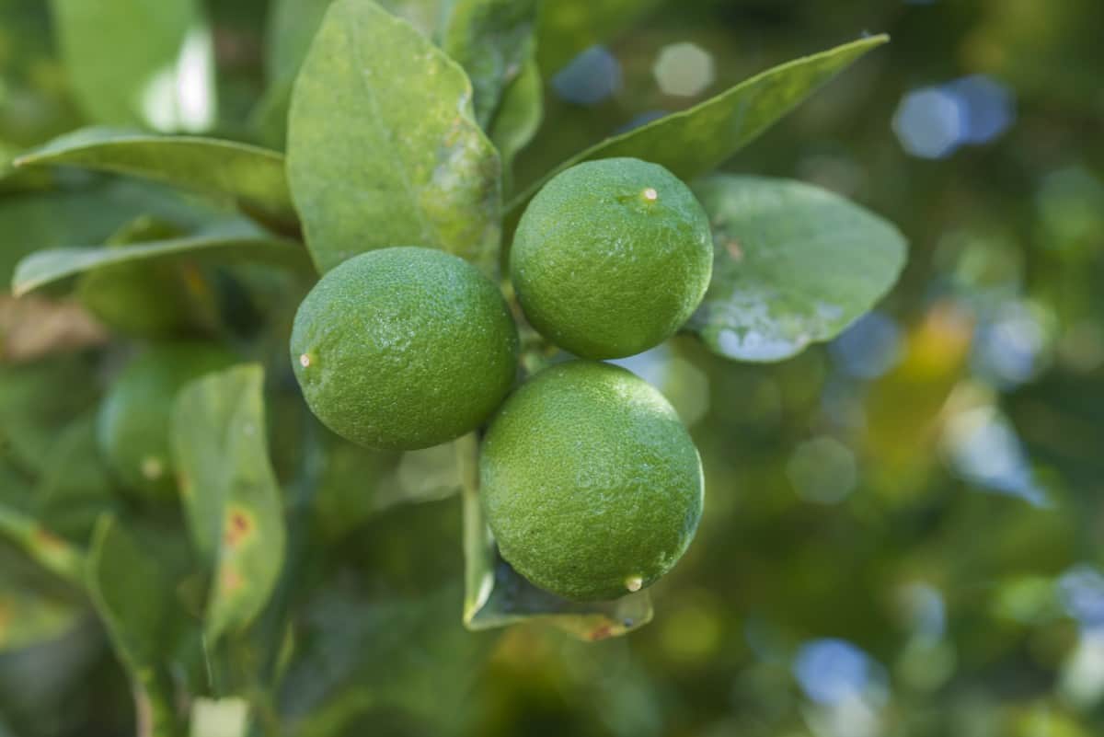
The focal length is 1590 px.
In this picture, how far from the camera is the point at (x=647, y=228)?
approx. 0.308 meters
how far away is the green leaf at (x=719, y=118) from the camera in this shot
approx. 0.340 meters
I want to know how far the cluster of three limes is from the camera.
approx. 0.303 meters
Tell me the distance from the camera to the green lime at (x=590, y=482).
approx. 0.297 meters
